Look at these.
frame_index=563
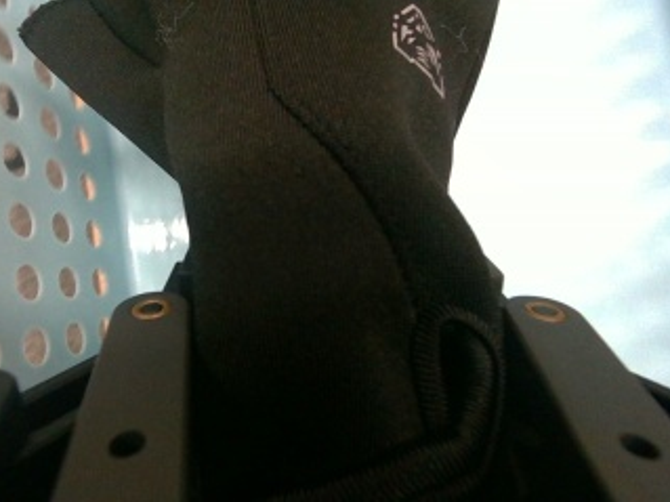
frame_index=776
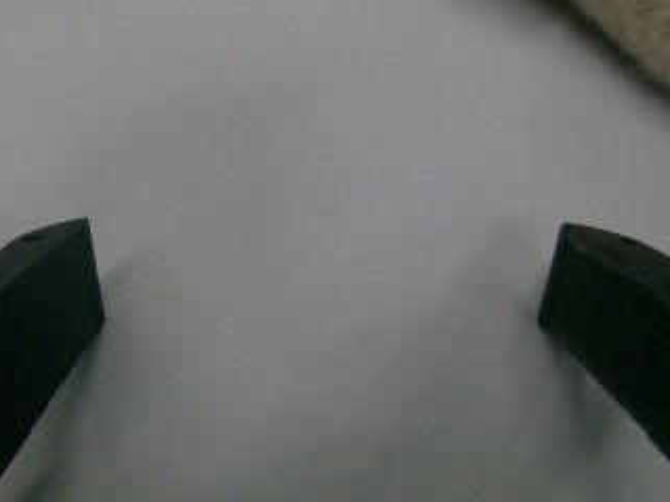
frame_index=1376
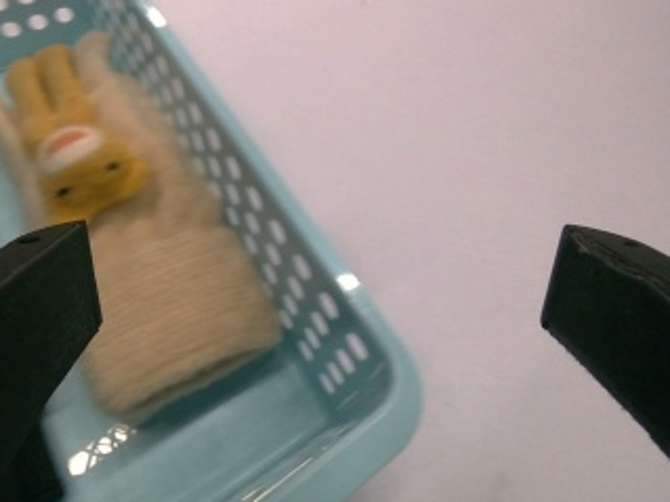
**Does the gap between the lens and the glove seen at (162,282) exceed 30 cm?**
No.

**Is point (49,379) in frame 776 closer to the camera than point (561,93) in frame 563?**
Yes.

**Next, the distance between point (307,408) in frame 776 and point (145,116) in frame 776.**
8.3 cm.

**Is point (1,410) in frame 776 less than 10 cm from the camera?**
Yes.

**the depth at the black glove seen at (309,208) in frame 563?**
6.8 cm.

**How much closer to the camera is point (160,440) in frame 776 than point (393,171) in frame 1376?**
17.5 cm.

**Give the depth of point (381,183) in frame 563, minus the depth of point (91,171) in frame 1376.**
-8.7 cm.

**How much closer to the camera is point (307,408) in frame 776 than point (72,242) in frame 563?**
3.0 cm.

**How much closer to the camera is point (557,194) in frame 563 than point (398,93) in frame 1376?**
13.7 cm.

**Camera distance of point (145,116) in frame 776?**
11.5 cm.

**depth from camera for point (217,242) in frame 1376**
17.5 cm.

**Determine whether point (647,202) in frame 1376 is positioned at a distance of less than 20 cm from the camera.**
No.

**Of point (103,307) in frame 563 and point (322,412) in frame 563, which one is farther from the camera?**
Point (103,307) in frame 563.

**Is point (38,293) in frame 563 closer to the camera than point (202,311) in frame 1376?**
Yes.

